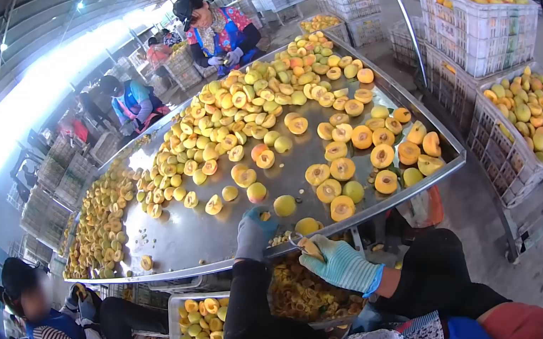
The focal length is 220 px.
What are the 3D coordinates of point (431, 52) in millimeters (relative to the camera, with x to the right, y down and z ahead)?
(671, -473, 629)

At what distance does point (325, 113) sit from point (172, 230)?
70.5 cm

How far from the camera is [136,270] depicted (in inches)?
26.98

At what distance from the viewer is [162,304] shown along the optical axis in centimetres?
91.7

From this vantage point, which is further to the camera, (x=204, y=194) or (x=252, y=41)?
(x=252, y=41)

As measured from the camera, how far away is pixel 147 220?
83.4cm

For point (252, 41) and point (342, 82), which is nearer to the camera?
point (342, 82)

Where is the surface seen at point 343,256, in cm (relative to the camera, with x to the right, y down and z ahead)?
(11.5, 14.4, 32.3)

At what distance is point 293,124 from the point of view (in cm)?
69.7

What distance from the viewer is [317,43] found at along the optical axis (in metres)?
0.98

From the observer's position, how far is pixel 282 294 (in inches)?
25.58

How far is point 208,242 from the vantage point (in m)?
0.63

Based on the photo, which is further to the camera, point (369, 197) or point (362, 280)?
point (369, 197)

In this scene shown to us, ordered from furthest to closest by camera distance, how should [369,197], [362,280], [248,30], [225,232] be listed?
[248,30]
[225,232]
[369,197]
[362,280]

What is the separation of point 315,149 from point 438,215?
0.47 meters

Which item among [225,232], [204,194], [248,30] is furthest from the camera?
[248,30]

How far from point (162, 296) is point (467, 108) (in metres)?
1.71

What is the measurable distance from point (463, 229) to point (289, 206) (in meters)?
0.74

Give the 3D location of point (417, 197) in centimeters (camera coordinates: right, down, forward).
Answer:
(49.5, 10.7, 61.9)

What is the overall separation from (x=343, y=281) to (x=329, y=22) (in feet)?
6.41

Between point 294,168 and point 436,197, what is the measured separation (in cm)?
48.0

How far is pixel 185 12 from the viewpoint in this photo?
0.96 meters

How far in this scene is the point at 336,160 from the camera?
0.54 m
